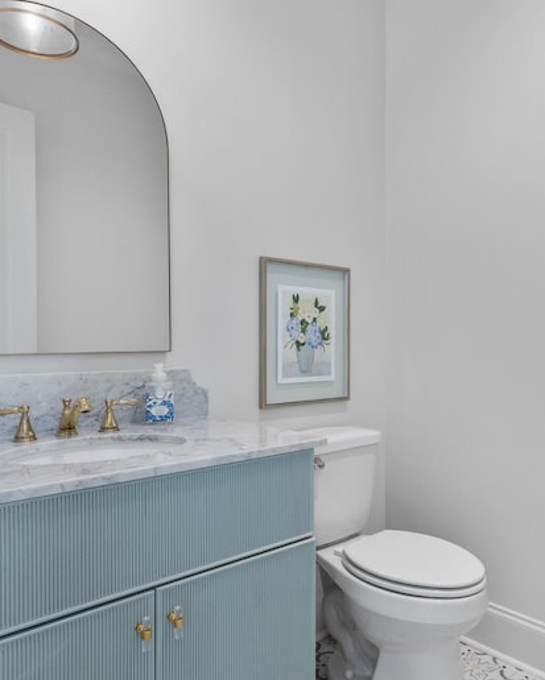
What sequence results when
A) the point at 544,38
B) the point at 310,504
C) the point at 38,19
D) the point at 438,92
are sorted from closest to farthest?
the point at 310,504
the point at 38,19
the point at 544,38
the point at 438,92

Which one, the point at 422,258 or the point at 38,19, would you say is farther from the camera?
the point at 422,258

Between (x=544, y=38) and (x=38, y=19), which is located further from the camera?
(x=544, y=38)

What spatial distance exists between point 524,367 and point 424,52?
1.30 m

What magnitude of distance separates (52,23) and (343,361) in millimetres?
1383

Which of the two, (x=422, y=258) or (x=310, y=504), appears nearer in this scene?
(x=310, y=504)

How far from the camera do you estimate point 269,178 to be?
197 cm

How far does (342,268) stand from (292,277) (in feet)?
0.85

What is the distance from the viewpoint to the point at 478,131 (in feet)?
6.52

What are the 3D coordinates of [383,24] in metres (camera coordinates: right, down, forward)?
(0.47, -1.31, 2.35)

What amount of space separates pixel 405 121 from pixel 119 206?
49.9 inches

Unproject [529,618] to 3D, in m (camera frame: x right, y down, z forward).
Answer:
(0.89, 0.97, 1.79)

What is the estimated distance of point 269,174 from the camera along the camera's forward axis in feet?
6.45

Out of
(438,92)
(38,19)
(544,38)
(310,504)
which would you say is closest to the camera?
(310,504)

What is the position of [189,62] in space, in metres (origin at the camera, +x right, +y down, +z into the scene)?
(-0.24, -0.84, 1.78)

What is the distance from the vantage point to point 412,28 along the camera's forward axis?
224cm

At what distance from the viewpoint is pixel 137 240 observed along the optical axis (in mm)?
1656

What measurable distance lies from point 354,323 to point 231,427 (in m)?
0.89

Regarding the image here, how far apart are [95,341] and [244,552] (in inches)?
28.9

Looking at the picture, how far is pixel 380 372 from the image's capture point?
2.32 meters

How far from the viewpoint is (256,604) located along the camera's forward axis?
1180 millimetres

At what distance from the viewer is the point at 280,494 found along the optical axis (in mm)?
1217

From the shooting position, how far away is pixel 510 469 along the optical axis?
186 centimetres
